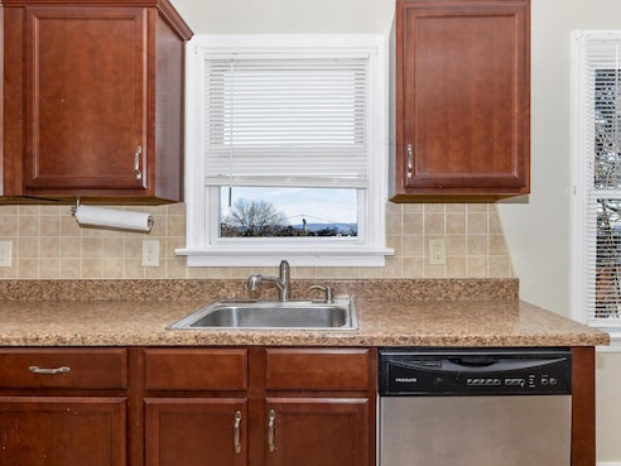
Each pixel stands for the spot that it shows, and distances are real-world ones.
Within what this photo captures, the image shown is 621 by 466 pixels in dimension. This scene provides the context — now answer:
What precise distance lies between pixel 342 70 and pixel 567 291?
1502 mm

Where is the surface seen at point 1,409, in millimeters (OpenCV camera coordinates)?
(-956, 551, 1490)

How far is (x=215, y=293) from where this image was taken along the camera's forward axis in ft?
7.21

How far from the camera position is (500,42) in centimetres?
179

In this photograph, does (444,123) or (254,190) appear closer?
(444,123)

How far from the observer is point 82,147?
1.90 meters

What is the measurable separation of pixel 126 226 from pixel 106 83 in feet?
1.93

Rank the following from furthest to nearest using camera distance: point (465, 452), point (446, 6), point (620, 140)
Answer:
point (620, 140)
point (446, 6)
point (465, 452)

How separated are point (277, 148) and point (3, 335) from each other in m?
1.31

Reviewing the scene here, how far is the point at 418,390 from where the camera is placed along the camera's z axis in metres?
1.38

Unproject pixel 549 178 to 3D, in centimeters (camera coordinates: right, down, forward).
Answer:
(114, -26, 217)

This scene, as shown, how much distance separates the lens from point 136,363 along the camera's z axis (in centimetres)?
148

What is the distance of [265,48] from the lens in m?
2.25

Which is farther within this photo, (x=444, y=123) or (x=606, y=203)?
(x=606, y=203)

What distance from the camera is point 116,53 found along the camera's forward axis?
1889mm

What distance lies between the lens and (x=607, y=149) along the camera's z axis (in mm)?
2155

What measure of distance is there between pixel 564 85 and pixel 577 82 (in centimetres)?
5

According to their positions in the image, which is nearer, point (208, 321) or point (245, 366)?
point (245, 366)

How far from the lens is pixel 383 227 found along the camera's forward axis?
220cm

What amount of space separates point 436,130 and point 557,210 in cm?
82

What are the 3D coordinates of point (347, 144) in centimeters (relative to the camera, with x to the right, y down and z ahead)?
(18, -42, 223)

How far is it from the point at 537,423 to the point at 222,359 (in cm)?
98

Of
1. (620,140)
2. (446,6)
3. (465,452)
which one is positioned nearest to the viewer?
(465,452)
